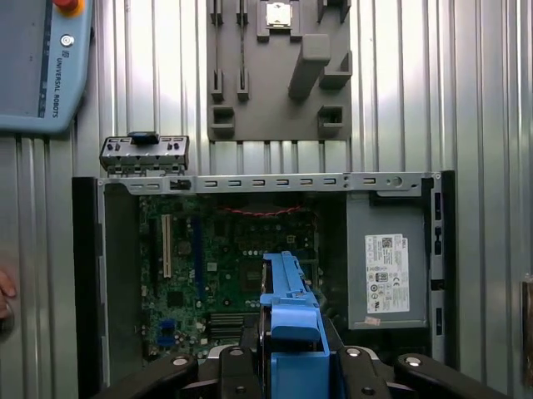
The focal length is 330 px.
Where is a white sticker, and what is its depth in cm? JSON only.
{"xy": [387, 251], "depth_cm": 32.3}
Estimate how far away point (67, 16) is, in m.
0.432
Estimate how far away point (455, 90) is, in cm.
48.2
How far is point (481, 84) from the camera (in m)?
0.483
